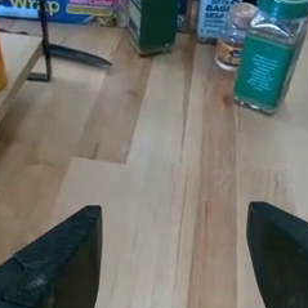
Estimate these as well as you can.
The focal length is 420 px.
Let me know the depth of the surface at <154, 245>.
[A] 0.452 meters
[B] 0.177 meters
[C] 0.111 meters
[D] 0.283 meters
D
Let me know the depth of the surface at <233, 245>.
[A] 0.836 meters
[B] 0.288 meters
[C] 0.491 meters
B
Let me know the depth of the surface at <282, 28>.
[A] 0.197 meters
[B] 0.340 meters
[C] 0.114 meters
B
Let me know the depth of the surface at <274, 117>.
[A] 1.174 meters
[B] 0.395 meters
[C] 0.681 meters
B
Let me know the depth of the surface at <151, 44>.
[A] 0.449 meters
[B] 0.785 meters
A
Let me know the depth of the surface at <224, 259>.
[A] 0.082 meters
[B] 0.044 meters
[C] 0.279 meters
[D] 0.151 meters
C
